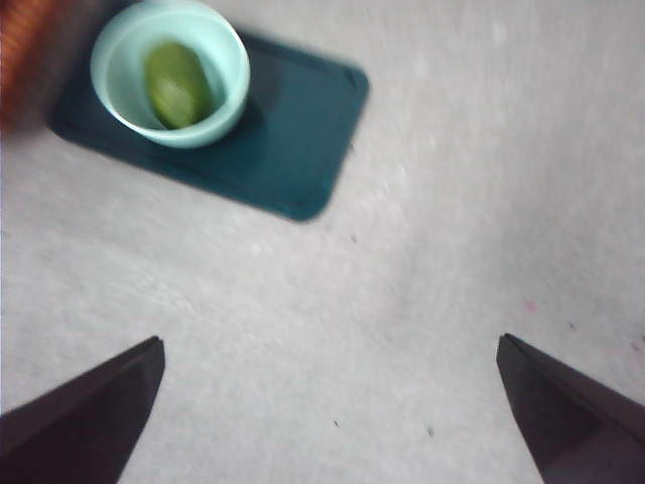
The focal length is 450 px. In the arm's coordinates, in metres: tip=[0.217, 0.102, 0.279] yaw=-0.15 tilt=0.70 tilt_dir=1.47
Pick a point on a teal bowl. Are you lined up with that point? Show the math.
Teal bowl: pixel (153, 22)
Where the gripper would land if it went straight down: (342, 381)
Gap right in the picture ≈ -0.156 m
Gap up in the picture ≈ 0.283 m
Picture right, in the arm's axes = (cos(yaw), sin(yaw)) = (cos(-0.15), sin(-0.15)) = (0.989, -0.149)
Picture up, in the arm's axes = (-sin(yaw), cos(yaw)) = (0.149, 0.989)
Move = gap right · picture right + gap up · picture up = -0.156 · (0.989, -0.149) + 0.283 · (0.149, 0.989) = (-0.112, 0.303) m
Goal = tip + move = (0.217, 0.102) + (-0.112, 0.303) = (0.105, 0.405) m
Length of the move = √((-0.112)² + 0.303²) = 0.323 m
Lined up (within 0.02 m)? 0.323 ≥ 0.02, so no
